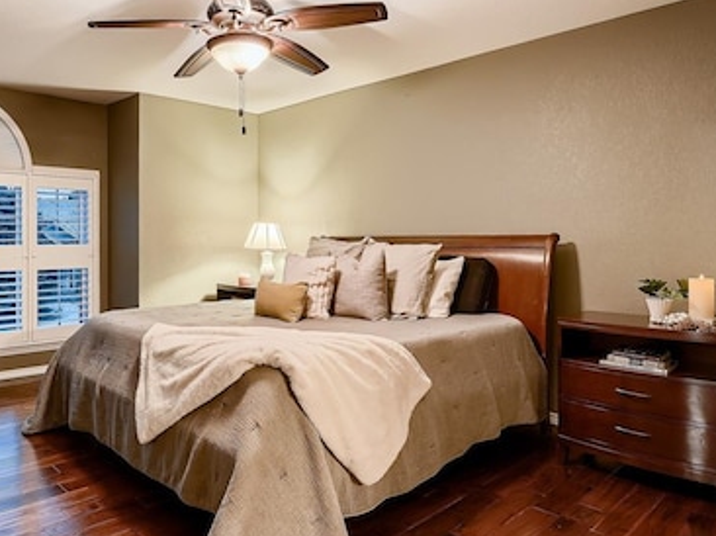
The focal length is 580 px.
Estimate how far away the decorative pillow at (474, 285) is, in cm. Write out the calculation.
Opposite edges: (474, 257), (474, 313)
Real span ≈ 35.4 cm
Span in pixels = 313 - 257 = 56 px
Depth = focal length · real span / span in pixels = 580 · 35.4 / 56 = 366.6 cm
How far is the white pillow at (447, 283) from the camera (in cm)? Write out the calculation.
Opposite edges: (451, 257), (439, 318)
Real span ≈ 38.5 cm
Span in pixels = √((451 - 439)² + (318 - 257)²) = 62 px
Depth = focal length · real span / span in pixels = 580 · 38.5 / 62 = 360.2 cm
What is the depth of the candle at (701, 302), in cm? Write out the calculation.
Opposite edges: (701, 275), (701, 322)
Real span ≈ 22.4 cm
Span in pixels = 322 - 275 = 47 px
Depth = focal length · real span / span in pixels = 580 · 22.4 / 47 = 276.4 cm
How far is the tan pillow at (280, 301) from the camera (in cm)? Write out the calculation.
Opposite edges: (254, 300), (307, 300)
Real span ≈ 32.3 cm
Span in pixels = 307 - 254 = 53 px
Depth = focal length · real span / span in pixels = 580 · 32.3 / 53 = 353.5 cm
